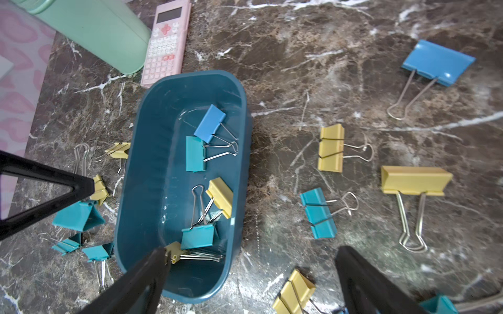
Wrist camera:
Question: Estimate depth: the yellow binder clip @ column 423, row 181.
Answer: It's roughly 17.4 centimetres from the lens.

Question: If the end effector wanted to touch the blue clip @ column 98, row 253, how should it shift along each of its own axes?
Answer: It's 26.0 centimetres left, 18.4 centimetres down and 13.7 centimetres forward.

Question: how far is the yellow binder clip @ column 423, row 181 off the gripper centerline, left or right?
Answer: Something like 17.1 centimetres right.

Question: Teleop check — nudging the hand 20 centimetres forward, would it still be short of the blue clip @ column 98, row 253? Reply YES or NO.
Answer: NO

